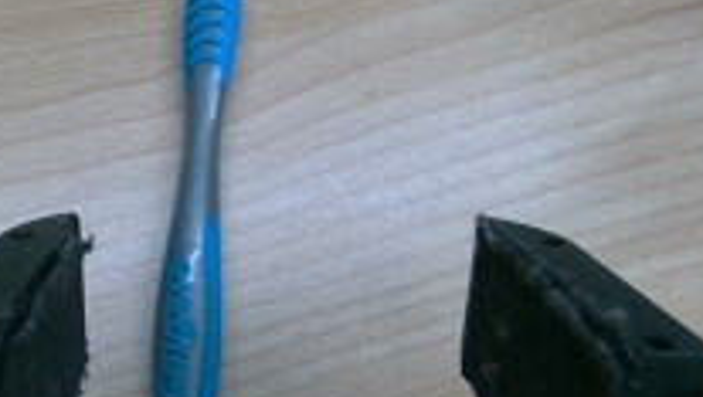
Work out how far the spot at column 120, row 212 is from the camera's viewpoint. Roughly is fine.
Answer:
About 15 centimeters.
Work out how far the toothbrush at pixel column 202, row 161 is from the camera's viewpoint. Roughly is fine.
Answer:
About 15 centimeters.
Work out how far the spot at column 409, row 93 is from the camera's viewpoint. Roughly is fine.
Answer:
About 18 centimeters.
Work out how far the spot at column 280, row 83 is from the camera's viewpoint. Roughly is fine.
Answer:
About 17 centimeters.
